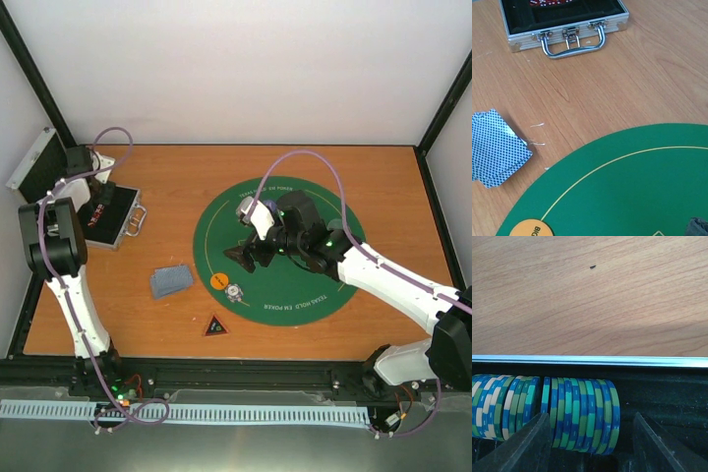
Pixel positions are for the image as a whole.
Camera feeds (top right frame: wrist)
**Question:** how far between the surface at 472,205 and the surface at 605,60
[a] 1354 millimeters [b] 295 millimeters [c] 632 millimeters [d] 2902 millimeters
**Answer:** b

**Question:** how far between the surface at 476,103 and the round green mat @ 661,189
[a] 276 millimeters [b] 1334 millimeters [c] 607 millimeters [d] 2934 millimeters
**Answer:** a

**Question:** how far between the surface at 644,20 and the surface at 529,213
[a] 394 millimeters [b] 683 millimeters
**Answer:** a

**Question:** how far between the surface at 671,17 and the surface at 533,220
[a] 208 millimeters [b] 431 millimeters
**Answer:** b

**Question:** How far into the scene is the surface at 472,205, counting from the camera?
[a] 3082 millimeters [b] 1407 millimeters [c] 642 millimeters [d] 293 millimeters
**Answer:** d

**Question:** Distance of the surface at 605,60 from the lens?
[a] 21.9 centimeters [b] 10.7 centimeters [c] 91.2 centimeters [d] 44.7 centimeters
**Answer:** d

